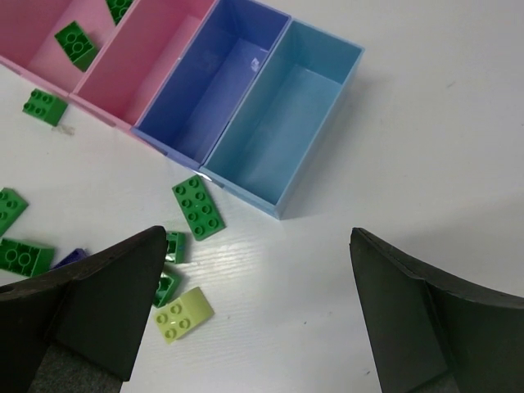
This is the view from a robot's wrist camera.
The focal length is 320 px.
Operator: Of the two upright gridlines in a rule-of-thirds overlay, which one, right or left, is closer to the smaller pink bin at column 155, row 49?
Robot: Left.
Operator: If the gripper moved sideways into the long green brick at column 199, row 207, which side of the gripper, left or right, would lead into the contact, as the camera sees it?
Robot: Left.
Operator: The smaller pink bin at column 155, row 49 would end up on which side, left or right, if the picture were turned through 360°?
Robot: Left.
